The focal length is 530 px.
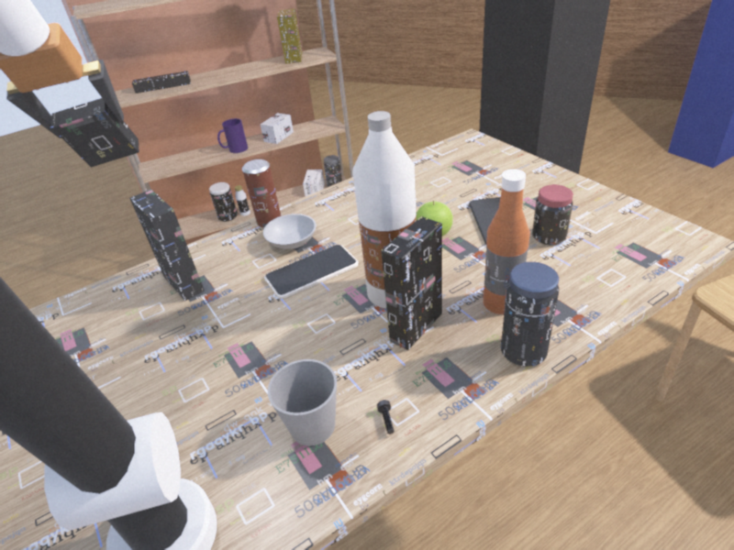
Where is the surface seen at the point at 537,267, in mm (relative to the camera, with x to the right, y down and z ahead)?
(222, -10, 688)

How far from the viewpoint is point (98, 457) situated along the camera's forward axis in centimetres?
43.3

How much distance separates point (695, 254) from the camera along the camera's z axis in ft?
2.950

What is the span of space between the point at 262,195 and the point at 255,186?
24mm

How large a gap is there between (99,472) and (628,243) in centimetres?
88.0

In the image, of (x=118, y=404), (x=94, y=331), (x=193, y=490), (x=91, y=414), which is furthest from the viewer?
(x=94, y=331)

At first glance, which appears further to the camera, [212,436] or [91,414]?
[212,436]

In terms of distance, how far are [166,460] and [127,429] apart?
0.065 meters

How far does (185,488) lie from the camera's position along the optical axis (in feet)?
2.002

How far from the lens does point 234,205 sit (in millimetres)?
2274

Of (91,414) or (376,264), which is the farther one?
(376,264)

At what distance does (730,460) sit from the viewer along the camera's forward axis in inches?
61.59

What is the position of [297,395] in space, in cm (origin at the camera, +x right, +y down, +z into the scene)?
(-9.3, 16.1, 70.3)

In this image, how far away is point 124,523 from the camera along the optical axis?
1.678ft

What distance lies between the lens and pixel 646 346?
192.6 centimetres

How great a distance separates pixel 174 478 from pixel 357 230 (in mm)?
624

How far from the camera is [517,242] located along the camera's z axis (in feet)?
2.435
